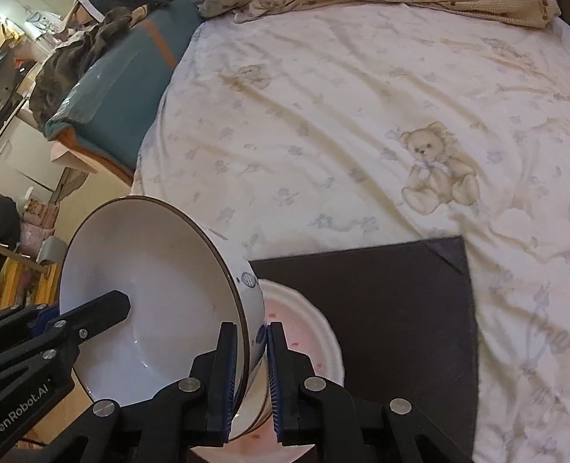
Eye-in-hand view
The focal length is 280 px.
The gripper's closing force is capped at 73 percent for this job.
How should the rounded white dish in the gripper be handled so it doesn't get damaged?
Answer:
Grip its rim gently but securely
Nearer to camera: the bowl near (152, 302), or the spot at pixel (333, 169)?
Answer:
The bowl near (152, 302)
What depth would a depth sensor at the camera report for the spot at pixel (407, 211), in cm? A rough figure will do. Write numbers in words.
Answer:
Thirty centimetres
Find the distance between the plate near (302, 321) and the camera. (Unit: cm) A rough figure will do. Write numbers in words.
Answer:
Twenty-five centimetres
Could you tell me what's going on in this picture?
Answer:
A black robotic gripper holds a white dish above other round dishes and a dark square mat, on pale fabric printed with teddy bears.
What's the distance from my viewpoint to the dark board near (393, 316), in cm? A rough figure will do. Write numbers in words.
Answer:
Twenty-five centimetres
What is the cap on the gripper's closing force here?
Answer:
73 percent
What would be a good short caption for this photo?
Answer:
Gripper lifting a white bowl
